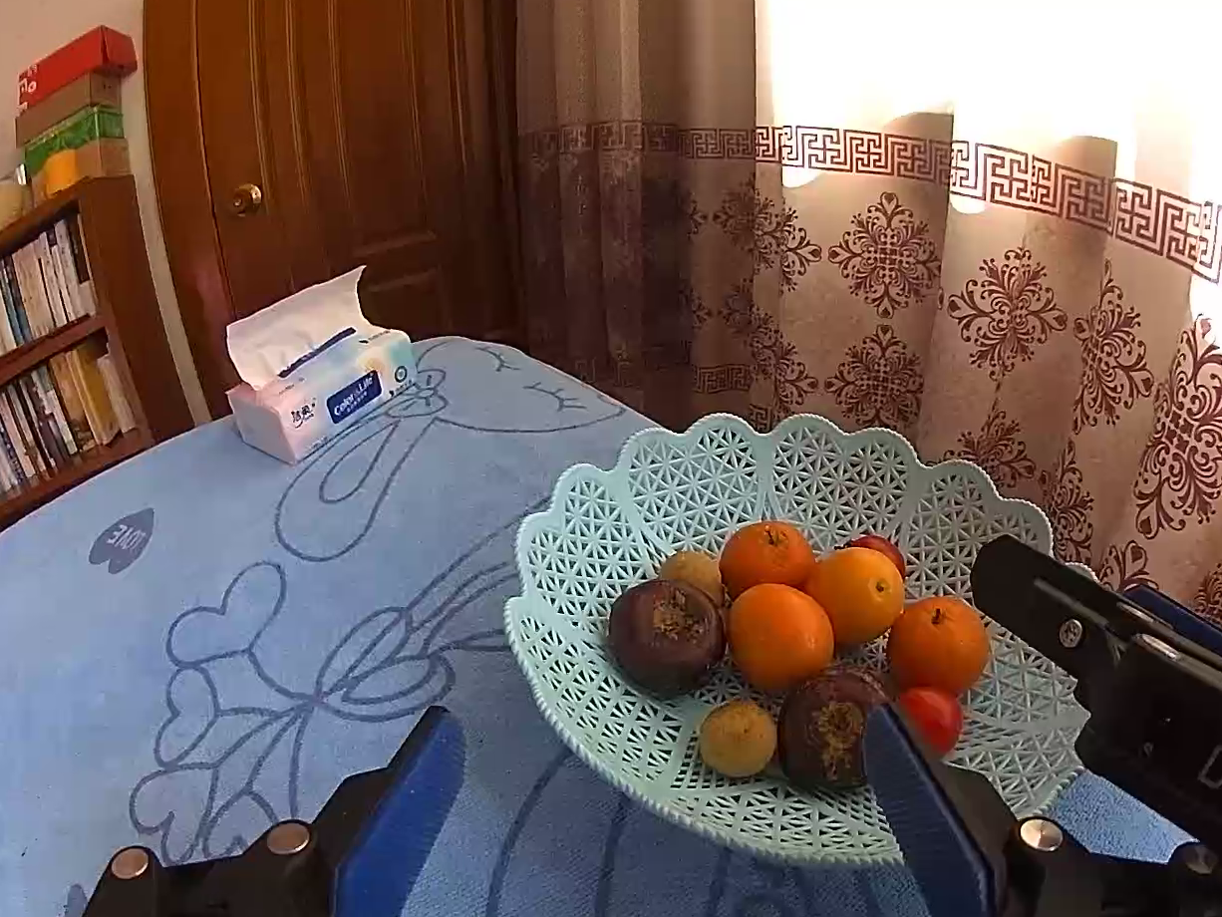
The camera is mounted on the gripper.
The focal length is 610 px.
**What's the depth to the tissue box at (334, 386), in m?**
0.376

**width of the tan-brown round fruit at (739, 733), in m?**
0.025

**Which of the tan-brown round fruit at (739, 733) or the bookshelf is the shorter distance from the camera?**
tan-brown round fruit

